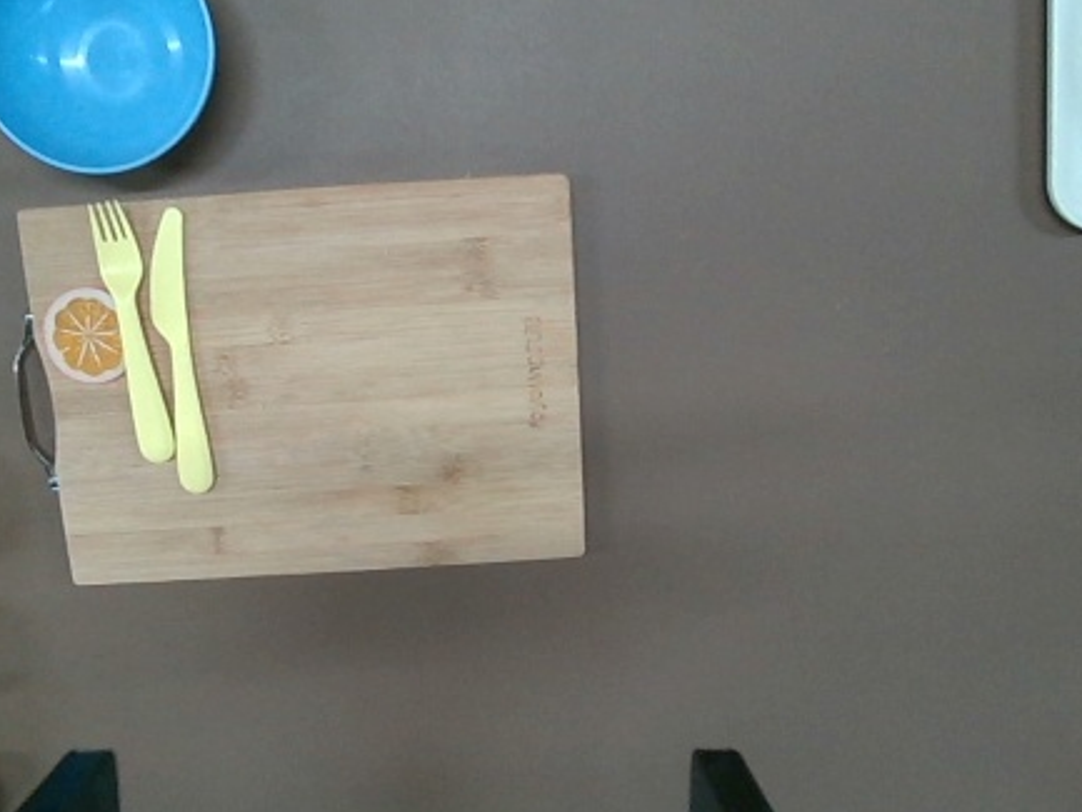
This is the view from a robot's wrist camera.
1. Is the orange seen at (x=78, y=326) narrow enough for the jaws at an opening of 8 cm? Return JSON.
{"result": true}
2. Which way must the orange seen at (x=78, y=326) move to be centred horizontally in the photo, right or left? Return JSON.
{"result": "right"}
